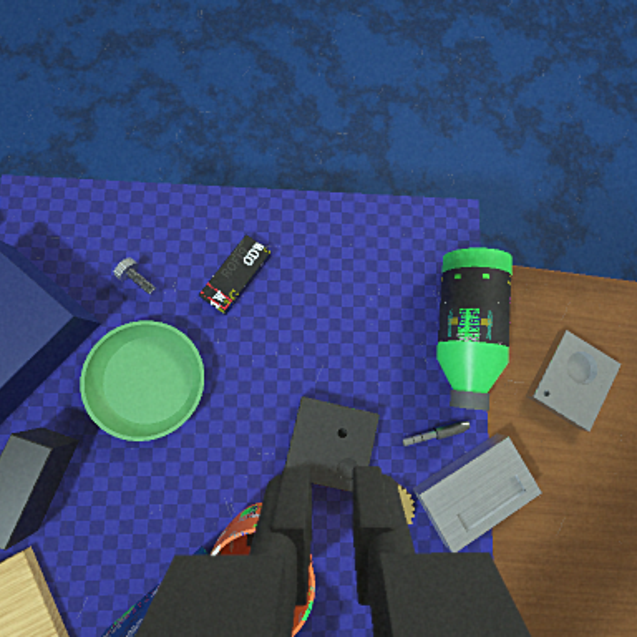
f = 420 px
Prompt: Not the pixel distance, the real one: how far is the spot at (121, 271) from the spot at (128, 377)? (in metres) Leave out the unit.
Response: 0.084

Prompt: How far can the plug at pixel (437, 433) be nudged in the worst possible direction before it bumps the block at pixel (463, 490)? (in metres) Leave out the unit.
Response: 0.018

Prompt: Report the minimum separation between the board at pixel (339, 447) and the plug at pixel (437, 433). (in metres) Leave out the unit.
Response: 0.025

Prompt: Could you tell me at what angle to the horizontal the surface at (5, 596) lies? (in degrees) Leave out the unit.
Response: 0

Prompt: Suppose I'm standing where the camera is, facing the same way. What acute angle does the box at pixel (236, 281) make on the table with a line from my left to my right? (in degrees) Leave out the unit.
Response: 55

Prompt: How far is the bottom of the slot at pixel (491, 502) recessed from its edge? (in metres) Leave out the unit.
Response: 0.005

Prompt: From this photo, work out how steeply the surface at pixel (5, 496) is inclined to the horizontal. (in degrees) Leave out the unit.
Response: 0

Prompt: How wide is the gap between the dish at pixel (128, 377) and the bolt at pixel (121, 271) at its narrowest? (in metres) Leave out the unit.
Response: 0.022

